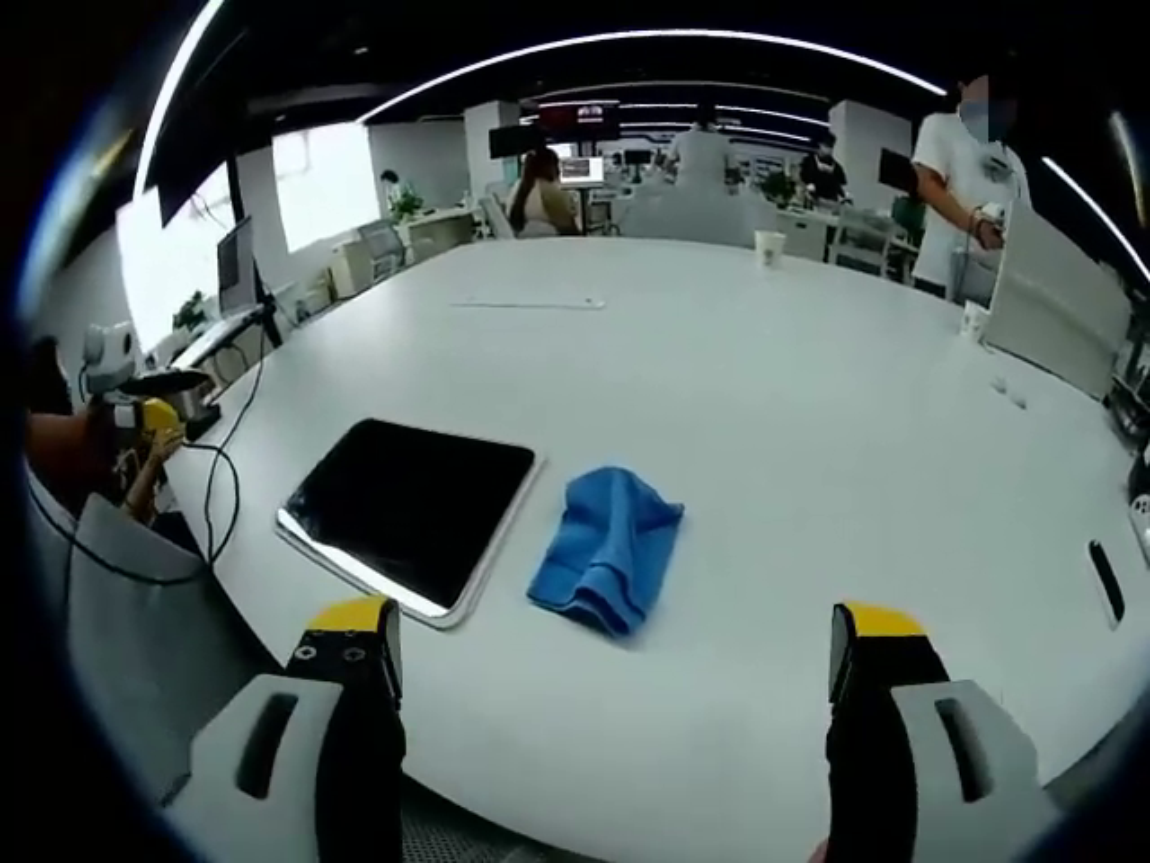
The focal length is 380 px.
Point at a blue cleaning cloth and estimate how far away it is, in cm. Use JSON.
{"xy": [604, 561], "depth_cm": 19.6}
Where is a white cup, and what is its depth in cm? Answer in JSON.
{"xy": [768, 241], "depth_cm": 73.6}
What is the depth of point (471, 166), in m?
4.392
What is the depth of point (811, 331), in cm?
50.2
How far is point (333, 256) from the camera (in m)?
3.410
